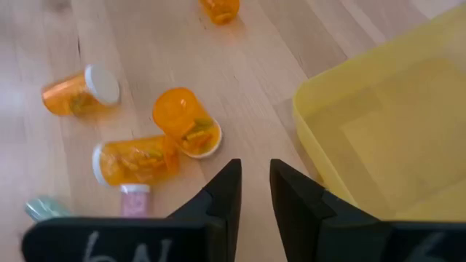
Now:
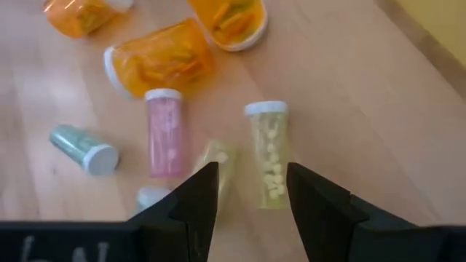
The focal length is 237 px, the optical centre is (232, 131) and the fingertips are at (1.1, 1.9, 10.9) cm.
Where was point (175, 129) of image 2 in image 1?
[141, 214]
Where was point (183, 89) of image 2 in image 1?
[151, 182]
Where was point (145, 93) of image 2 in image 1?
[121, 185]
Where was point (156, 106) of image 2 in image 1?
[128, 197]
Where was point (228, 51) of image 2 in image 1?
[191, 157]
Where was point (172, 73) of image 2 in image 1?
[145, 171]
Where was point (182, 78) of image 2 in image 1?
[152, 174]
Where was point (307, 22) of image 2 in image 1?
[249, 147]
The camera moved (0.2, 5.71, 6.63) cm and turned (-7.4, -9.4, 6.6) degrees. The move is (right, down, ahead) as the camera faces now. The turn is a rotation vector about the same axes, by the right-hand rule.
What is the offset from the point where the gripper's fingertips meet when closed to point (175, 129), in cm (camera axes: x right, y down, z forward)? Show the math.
Match in image 1: (141, 214)
Lens distortion: small
Without the rotation = (141, 214) rotated by (7.4, 9.4, -6.6) degrees = (193, 185)
Shift in y = 185 - 129 = 56 px
Pixels from centre = 185 - 131 = 54 px
Depth = (focal length · move down - pixels from centre · move ahead) / shift = (237 · 5.71 - 54 · 6.63) / 56 = (1353.27 - 358.02) / 56 = 995.25 / 56 = 17.8 cm
Right of the camera = (x - centre x) · depth / focal length = (175 - 232) · 17.8 / 237 = -4.3 cm
Down from the camera = (y - centre y) · depth / focal length = (129 - 131) · 17.8 / 237 = -0.2 cm
From the fingertips = (right, down, depth) - fingertips = (-4.3, -0.2, 17.8) - (1.1, 1.9, 10.9) = (-5.4, -2.1, 6.9) cm
Would closing now pinch that exact spot? no
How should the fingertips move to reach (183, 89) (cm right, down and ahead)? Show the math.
Match in image 1: (151, 182)
Lens distortion: small
Without the rotation = (151, 182) rotated by (7.4, 9.4, -6.6) degrees = (198, 156)
Shift in y = 156 - 89 = 67 px
Pixels from centre = 156 - 131 = 25 px
Depth = (focal length · move down - pixels from centre · move ahead) / shift = (237 · 5.71 - 25 · 6.63) / 67 = (1353.27 - 165.75) / 67 = 1187.52 / 67 = 17.7 cm
Right of the camera = (x - centre x) · depth / focal length = (183 - 232) · 17.7 / 237 = -3.7 cm
Down from the camera = (y - centre y) · depth / focal length = (89 - 131) · 17.7 / 237 = -3.1 cm
From the fingertips = (right, down, depth) - fingertips = (-3.7, -3.1, 17.7) - (1.1, 1.9, 10.9) = (-4.8, -5.0, 6.8) cm
Would closing now pinch that exact spot? no
